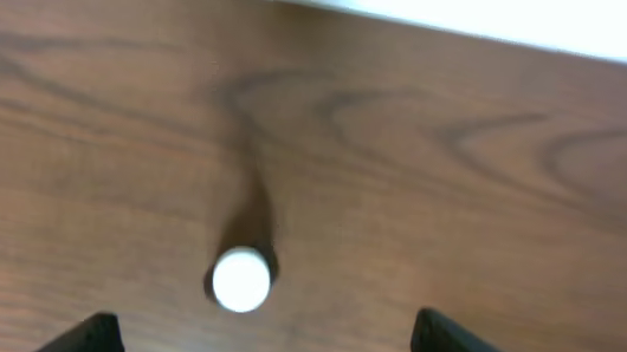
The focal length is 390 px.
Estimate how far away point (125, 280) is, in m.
0.30
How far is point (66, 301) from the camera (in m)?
0.30
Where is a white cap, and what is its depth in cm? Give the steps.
Pixel: (243, 271)
Edge pixels: (241, 247), (241, 312)
Span in the image = 312 - 247 = 65 px
True span ≈ 3.4 cm
Distance from the camera = focal length · true span / span in the image = 390 · 3.4 / 65 = 20.4 cm
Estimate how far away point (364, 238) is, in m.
0.32
